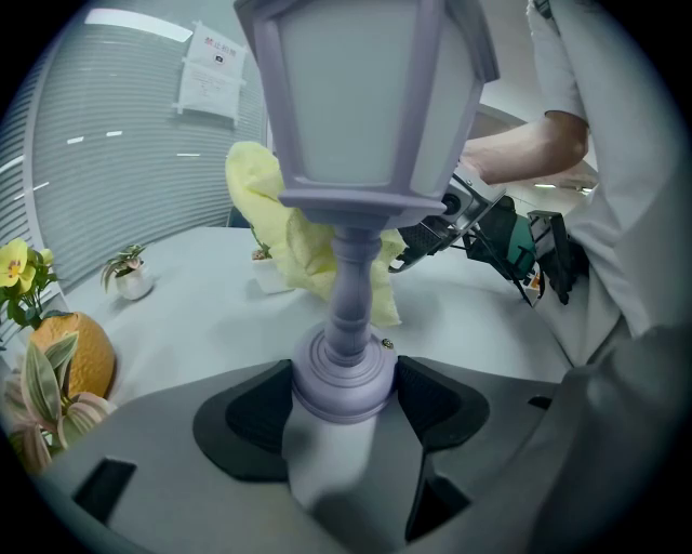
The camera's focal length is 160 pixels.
1. What is the distance between the camera and the spot at <238, 235>? Roughly is fine. Spell it out.
forty centimetres
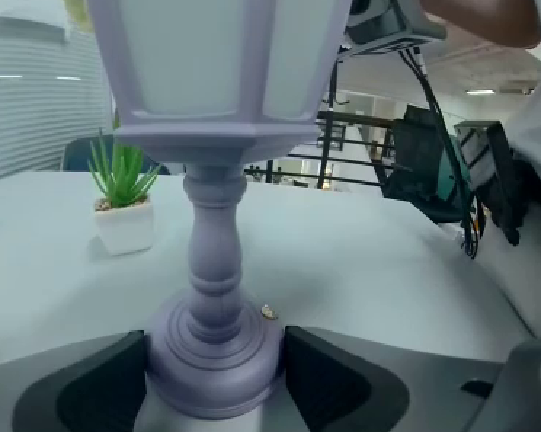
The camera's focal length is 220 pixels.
2. What is the distance between the camera and the lilac lantern-shaped lamp near <208, 66>? Roughly is fine. Spell it out.
three centimetres
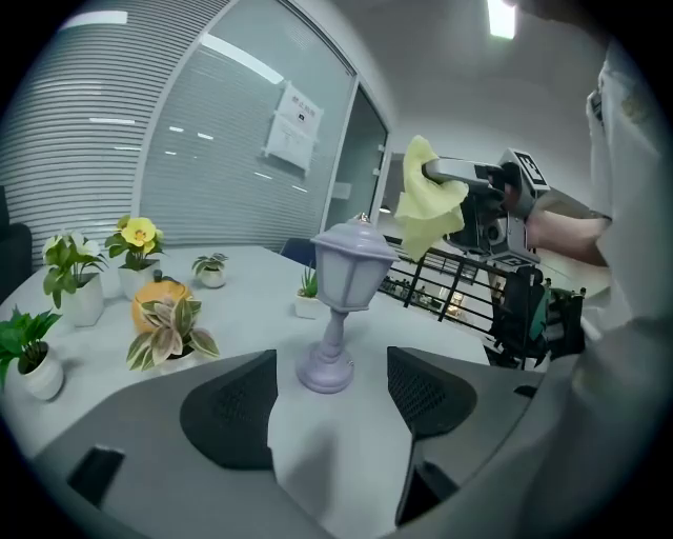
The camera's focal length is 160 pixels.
3. What is the distance between the camera and the spot at <477, 244>? Roughly is fine. Spell it out.
seventeen centimetres
